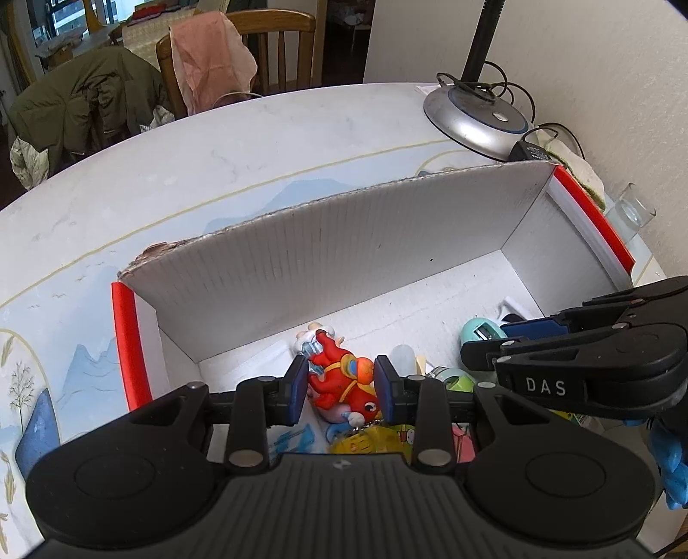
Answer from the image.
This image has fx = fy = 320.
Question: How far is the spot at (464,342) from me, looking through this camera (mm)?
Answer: Approx. 203 millimetres

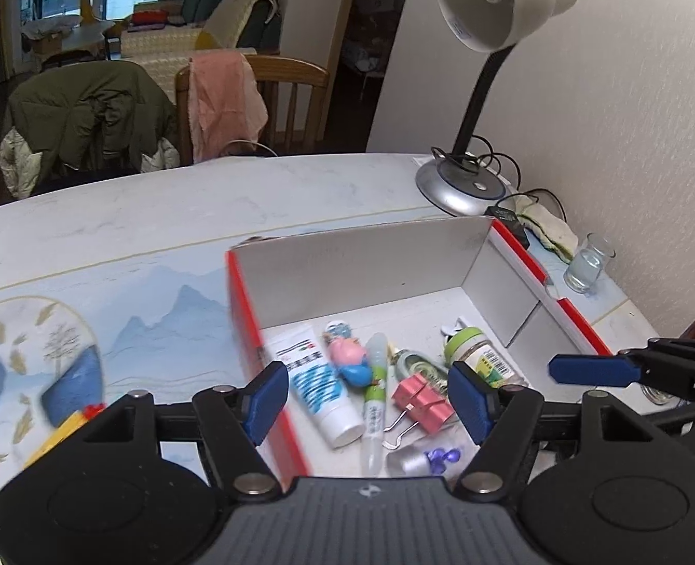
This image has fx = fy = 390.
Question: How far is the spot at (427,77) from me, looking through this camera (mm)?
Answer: Approx. 949 millimetres

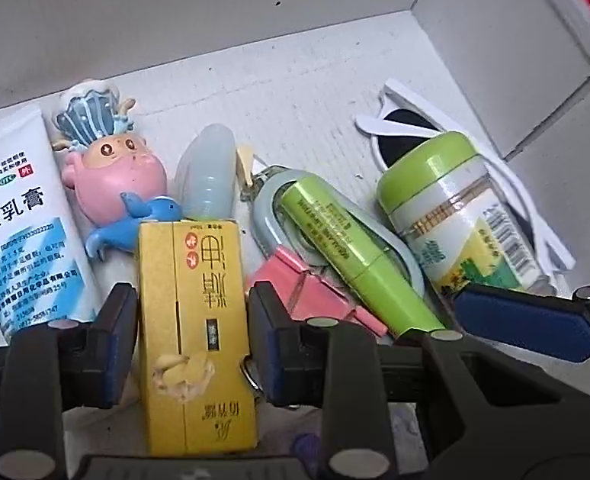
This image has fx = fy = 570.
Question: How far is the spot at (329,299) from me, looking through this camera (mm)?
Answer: Approx. 206 millimetres

